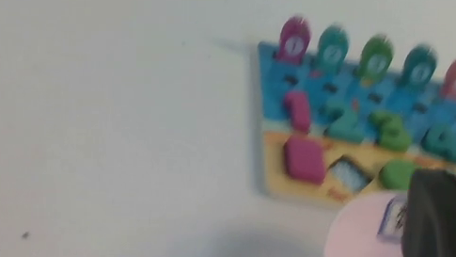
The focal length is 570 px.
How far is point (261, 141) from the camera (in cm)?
38.1
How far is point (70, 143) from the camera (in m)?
0.336
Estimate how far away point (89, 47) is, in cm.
42.9
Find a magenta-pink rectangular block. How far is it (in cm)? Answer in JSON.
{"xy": [305, 166], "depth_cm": 35.6}
